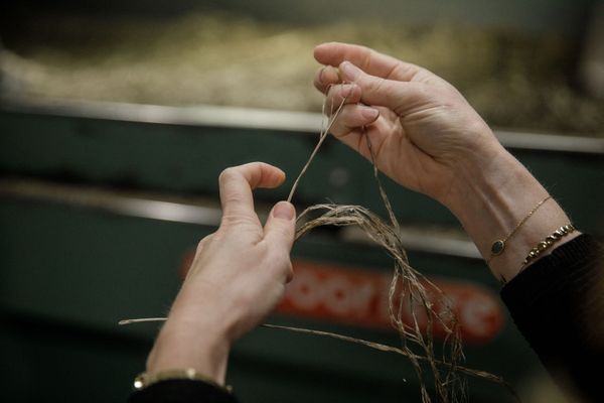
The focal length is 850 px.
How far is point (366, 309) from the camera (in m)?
1.003
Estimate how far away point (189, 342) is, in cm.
57.1
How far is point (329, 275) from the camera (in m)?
1.012
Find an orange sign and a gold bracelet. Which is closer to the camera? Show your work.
Orange sign: at (373, 299), depth ≈ 100.0 cm
Gold bracelet: at (175, 376), depth ≈ 56.0 cm
Comparison: 56.0 < 100.0
Closer to the camera: gold bracelet
